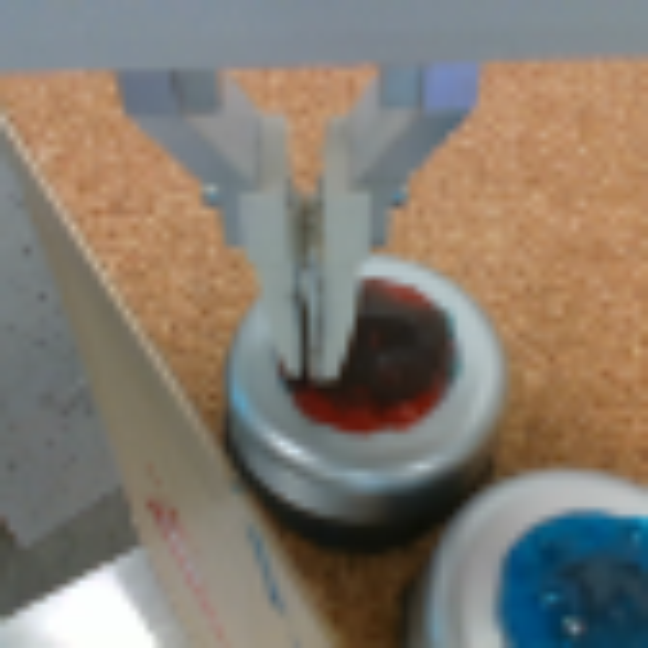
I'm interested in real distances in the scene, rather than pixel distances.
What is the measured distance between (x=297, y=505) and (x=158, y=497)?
9.02 inches

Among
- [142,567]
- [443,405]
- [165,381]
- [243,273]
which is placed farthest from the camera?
[142,567]

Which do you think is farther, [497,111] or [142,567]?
[142,567]

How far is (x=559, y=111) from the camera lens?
30.2 cm

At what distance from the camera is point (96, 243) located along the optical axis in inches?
10.12

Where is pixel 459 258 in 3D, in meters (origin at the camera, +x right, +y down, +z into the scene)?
(0.040, -0.021, 0.258)

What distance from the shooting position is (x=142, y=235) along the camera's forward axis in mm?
259

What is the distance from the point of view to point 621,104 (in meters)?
0.306

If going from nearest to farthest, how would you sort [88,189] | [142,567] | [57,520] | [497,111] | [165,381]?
[165,381]
[88,189]
[497,111]
[142,567]
[57,520]

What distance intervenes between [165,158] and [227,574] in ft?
0.497

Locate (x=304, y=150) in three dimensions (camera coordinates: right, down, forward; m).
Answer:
(-0.009, -0.062, 0.285)

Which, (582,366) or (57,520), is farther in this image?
(57,520)

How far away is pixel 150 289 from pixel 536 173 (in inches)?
5.40

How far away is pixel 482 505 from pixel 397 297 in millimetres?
52

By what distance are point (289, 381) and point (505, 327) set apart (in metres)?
0.089

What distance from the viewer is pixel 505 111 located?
302 mm

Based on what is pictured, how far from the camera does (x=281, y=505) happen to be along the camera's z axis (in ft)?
0.631

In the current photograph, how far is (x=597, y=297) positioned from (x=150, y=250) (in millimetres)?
139

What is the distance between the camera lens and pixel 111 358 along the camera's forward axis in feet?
1.032

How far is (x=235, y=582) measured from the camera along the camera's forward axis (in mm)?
286

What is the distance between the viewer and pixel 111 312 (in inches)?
10.15

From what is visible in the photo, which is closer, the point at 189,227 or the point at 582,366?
the point at 582,366

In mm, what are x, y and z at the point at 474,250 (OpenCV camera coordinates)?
(46, -24, 260)
